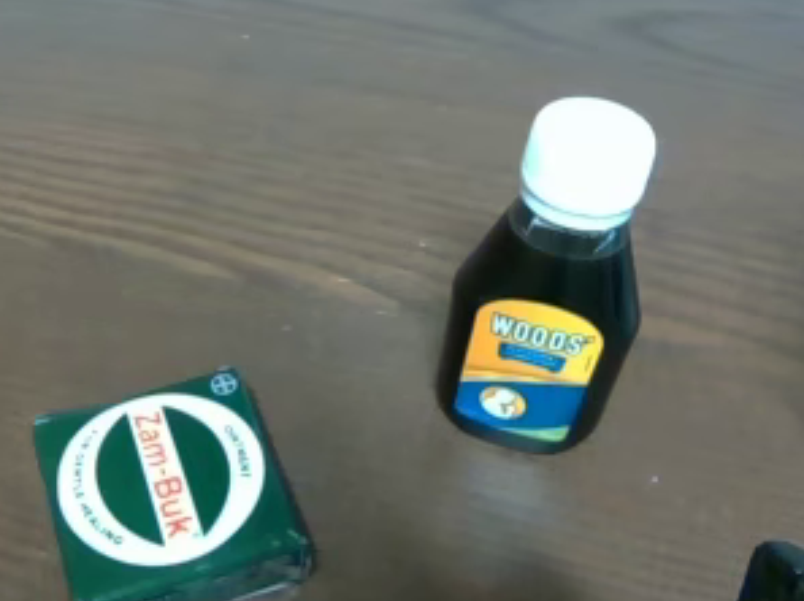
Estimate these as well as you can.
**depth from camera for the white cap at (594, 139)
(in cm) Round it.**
21 cm, roughly.

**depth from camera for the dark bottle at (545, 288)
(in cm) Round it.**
24 cm, roughly.

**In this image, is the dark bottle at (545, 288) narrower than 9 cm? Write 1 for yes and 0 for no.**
1

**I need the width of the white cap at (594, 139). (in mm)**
Looks like 30 mm.

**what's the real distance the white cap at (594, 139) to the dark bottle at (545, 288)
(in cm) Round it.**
Around 4 cm.

